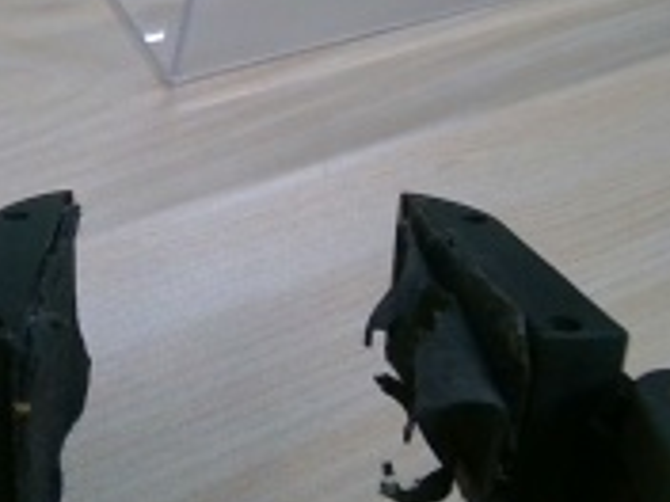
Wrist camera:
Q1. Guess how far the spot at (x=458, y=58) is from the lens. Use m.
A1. Around 0.236 m.

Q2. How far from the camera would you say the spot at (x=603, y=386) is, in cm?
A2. Somewhere near 8.1 cm.

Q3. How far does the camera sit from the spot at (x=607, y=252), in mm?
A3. About 210 mm.

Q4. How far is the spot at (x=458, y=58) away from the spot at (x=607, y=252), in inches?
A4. Best guess: 2.6 in.

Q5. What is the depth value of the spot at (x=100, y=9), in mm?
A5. Close to 206 mm.

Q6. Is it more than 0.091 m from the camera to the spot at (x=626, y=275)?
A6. Yes

